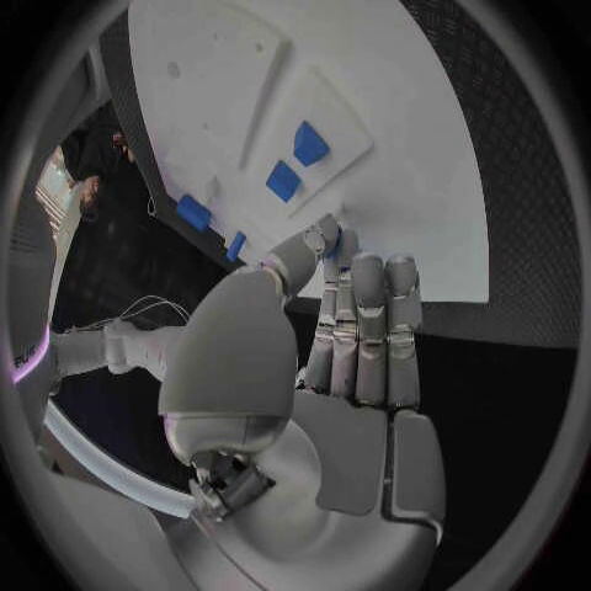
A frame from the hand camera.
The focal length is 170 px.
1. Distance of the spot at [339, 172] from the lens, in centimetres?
10.8
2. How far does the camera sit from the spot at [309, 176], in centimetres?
11.5
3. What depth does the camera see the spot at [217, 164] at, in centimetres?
15.3
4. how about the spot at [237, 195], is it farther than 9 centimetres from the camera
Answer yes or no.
Yes.
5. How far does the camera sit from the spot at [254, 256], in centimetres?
30.0
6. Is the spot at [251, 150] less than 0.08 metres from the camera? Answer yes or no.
No.
